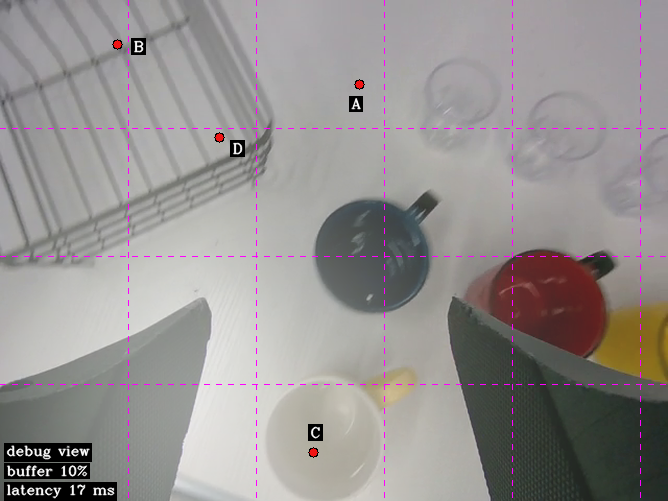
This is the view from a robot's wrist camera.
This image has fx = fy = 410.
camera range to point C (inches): 12
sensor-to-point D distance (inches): 17
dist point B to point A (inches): 11
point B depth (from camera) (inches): 17
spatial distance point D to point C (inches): 12
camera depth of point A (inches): 17
